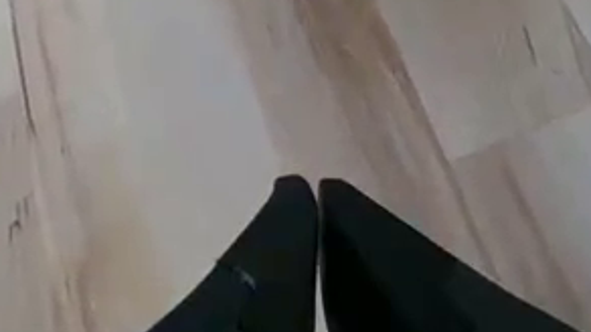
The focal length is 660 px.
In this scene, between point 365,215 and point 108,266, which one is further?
point 108,266

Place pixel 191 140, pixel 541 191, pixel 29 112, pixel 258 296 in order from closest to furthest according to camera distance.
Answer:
pixel 258 296 < pixel 541 191 < pixel 191 140 < pixel 29 112

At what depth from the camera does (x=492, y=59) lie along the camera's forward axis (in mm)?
177

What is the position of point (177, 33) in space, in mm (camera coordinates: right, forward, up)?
(-41, 219, 45)

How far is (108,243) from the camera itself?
0.213 m

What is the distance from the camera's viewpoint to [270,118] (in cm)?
19.9

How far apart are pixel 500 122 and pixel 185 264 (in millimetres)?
99

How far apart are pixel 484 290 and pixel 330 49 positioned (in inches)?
5.31

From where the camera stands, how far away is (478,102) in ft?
0.577

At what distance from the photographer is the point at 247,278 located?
0.071 meters

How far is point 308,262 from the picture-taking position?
0.076m

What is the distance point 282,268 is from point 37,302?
0.172 m

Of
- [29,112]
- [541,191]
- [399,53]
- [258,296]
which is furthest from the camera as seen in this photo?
[29,112]

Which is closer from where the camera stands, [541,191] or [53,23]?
[541,191]

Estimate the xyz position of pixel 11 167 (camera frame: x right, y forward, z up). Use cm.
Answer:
(-10.5, 23.7, 0.0)

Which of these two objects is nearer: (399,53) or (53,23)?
(399,53)

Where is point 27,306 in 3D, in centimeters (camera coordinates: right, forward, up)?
(-9.0, 22.0, -4.7)

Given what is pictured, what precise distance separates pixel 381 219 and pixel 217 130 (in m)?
0.123

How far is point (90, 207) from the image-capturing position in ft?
0.716

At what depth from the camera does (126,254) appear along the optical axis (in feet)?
0.685

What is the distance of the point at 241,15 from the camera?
211 mm

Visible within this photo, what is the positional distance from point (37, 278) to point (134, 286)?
0.040 metres

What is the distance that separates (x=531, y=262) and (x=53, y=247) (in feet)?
0.492
